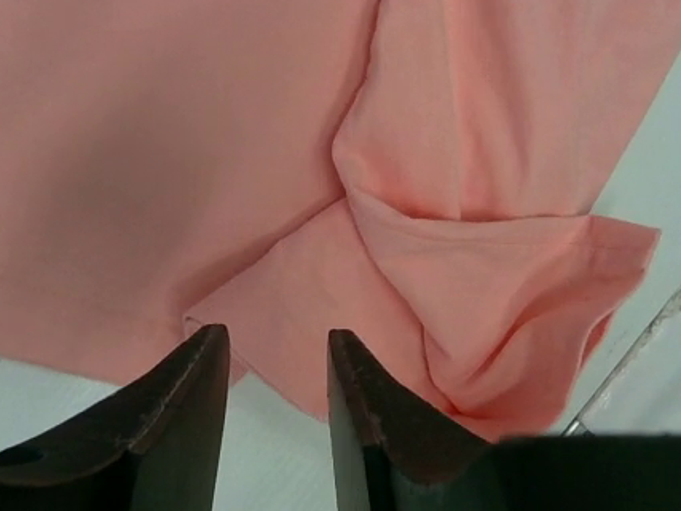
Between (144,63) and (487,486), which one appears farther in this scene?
(144,63)

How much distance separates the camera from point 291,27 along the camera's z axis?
0.706 feet

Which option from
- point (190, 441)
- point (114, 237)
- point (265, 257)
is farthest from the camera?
point (265, 257)

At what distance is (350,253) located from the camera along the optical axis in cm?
24.6

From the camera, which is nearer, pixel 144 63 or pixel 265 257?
pixel 144 63

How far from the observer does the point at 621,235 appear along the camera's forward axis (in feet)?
0.847

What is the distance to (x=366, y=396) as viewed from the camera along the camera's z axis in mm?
98

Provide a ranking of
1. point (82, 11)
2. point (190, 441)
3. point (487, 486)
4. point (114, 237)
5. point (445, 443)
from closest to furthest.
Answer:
point (487, 486), point (445, 443), point (190, 441), point (82, 11), point (114, 237)

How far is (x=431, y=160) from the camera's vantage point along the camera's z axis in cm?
24.3

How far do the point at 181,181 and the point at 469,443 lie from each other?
0.532 feet

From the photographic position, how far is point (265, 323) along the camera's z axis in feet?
0.791

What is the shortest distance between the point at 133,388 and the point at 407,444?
47 millimetres

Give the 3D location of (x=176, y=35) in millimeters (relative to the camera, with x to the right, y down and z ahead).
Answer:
(-54, -72, 203)

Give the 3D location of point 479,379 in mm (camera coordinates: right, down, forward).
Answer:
(58, 52, 263)

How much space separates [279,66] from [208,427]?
13.6 centimetres

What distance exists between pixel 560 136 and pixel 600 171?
2.8 cm

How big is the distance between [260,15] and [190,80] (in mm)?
32

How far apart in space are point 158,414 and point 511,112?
0.207 metres

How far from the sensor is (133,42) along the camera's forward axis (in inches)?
7.83

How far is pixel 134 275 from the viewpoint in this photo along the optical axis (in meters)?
0.219

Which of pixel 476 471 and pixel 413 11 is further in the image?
pixel 413 11

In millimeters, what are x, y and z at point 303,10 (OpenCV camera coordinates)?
(-13, -84, 215)

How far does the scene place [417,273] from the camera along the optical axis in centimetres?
24.5
